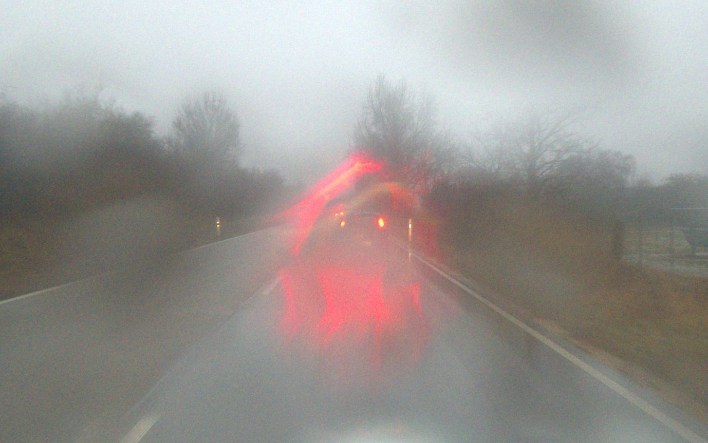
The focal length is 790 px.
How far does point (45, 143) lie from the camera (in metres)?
26.6

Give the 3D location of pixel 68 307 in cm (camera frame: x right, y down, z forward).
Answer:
(-427, 122, 1184)

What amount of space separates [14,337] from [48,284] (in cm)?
635

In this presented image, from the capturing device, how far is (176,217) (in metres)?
44.6

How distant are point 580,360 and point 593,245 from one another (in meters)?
14.5

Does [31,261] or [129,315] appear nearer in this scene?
[129,315]

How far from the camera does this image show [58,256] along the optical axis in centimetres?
2261

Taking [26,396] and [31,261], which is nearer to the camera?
[26,396]

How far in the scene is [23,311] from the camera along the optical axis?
1141cm

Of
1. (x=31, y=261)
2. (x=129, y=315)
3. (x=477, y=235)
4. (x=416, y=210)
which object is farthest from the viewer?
(x=416, y=210)

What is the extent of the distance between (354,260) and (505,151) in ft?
36.4

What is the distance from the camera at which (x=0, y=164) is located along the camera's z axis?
76.2 feet

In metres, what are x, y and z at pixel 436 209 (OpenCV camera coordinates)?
(4.99, -0.70, 47.76)

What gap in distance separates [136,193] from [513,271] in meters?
22.1

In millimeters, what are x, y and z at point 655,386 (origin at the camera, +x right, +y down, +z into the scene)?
(2755, 1435, 7190)

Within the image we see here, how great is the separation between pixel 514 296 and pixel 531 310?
61.7 inches

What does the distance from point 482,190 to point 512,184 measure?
7.52 metres

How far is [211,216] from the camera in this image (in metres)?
38.0

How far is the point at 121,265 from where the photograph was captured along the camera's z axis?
19860mm

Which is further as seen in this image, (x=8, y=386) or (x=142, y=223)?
(x=142, y=223)

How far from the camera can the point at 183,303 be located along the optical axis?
1229cm

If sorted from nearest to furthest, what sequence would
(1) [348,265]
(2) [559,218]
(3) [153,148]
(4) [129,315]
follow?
(4) [129,315] → (1) [348,265] → (2) [559,218] → (3) [153,148]

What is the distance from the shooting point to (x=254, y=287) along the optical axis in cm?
1529
